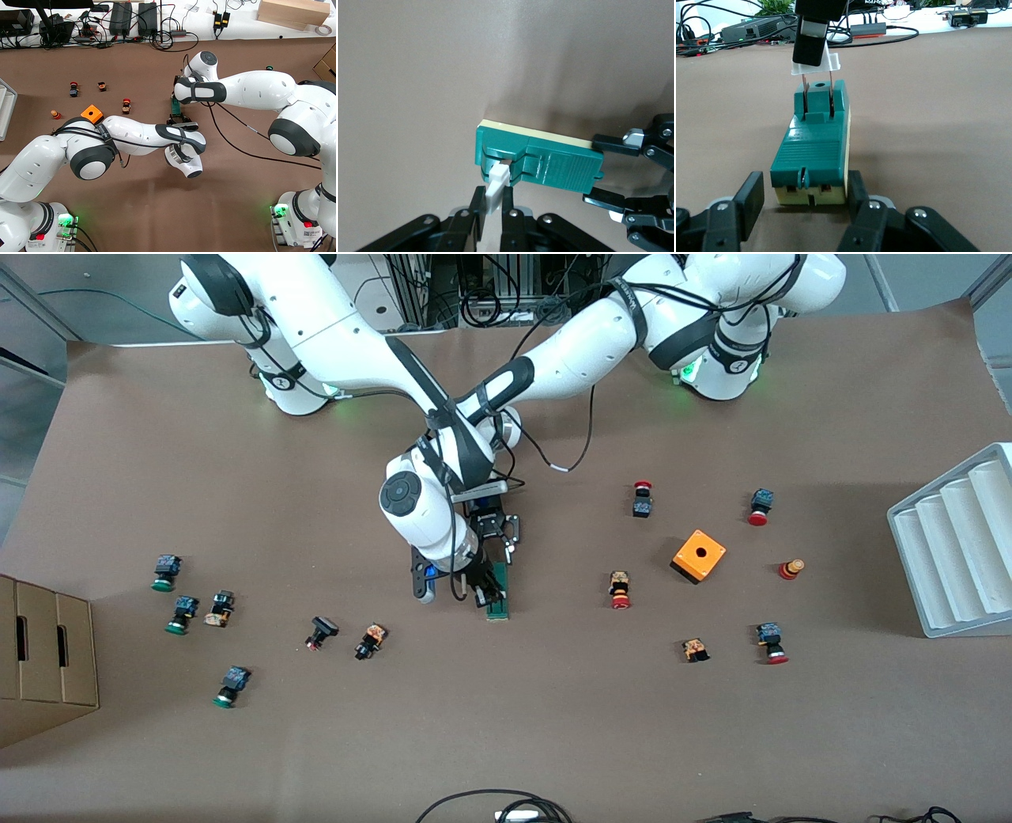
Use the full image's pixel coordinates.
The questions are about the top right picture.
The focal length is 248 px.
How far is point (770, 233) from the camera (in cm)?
14.0
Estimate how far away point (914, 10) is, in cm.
110.8
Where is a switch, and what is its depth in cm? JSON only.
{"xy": [814, 150], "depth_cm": 15.9}
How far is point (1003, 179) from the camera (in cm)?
15.7
